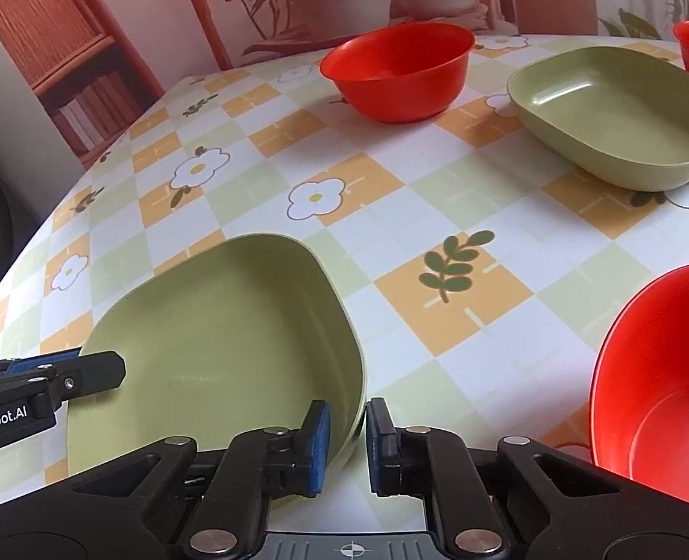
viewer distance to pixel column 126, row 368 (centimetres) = 20.1
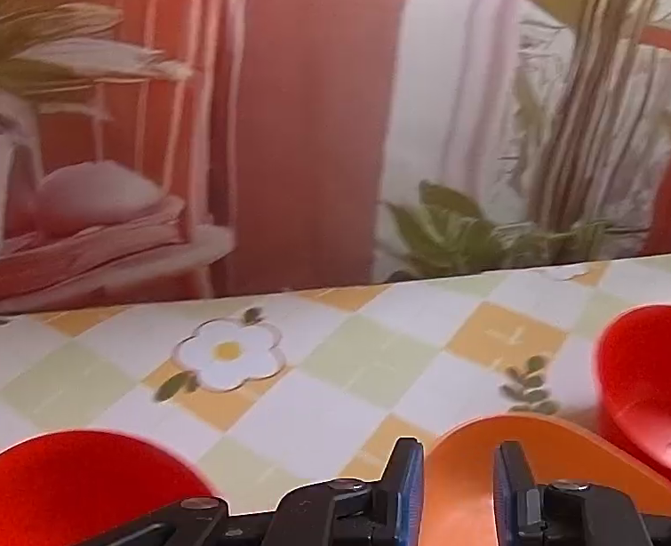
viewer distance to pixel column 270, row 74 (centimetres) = 42.4
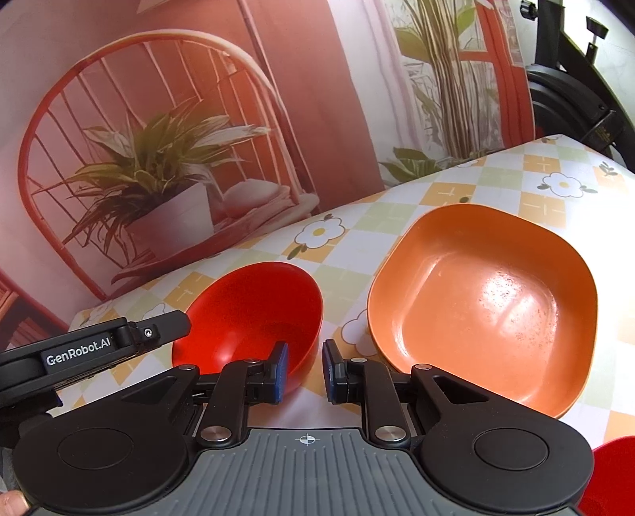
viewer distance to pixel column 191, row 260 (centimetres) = 46.0
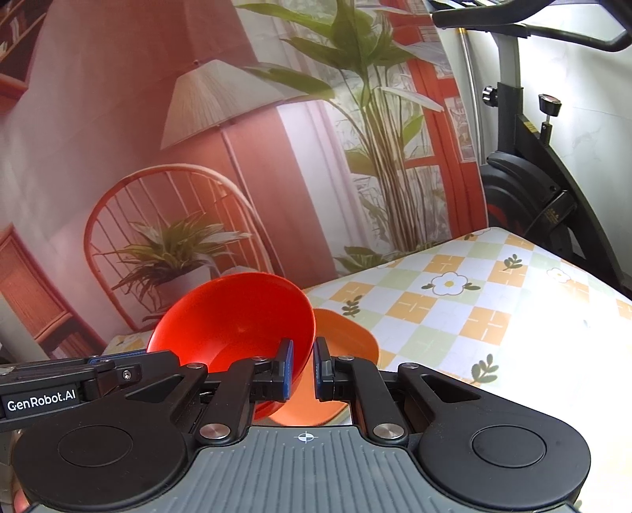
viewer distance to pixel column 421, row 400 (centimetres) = 7.1
